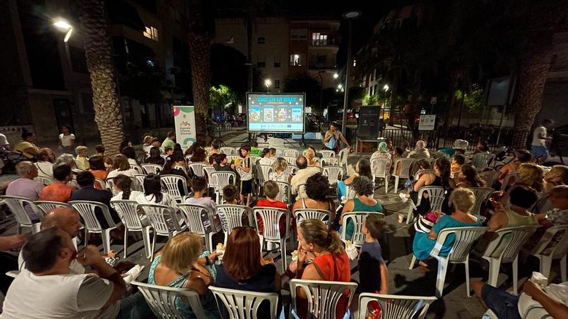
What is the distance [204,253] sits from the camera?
96.7 inches

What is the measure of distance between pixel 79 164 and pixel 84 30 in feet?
12.4

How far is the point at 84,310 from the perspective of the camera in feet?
5.01

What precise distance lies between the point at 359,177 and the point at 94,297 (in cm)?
287

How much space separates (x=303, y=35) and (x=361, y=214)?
34116 millimetres

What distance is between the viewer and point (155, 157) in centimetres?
562

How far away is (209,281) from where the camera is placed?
6.44 feet

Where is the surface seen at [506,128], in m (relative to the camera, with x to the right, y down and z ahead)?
(10.27, -1.43, 10.62)

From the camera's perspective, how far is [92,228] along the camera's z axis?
3340 millimetres

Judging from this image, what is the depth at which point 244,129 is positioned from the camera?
22.9m

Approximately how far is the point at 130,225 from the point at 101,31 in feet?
19.6

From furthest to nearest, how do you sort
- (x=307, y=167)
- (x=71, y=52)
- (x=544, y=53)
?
(x=71, y=52), (x=544, y=53), (x=307, y=167)

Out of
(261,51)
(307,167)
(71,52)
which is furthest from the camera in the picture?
(261,51)

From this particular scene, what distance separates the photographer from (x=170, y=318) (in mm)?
1811

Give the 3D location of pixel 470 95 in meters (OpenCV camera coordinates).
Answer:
(15.56, -5.32, 19.16)

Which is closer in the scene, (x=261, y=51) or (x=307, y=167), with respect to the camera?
(x=307, y=167)

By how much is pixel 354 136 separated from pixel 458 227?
9.86m

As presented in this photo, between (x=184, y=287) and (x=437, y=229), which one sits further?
(x=437, y=229)

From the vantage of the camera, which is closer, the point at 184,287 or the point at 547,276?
the point at 184,287

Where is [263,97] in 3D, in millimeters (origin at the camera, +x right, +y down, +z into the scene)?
(-901, -2746, 10195)

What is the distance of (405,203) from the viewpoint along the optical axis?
17.9 feet

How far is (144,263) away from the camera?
3.37 m

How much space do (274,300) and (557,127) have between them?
20.7 meters
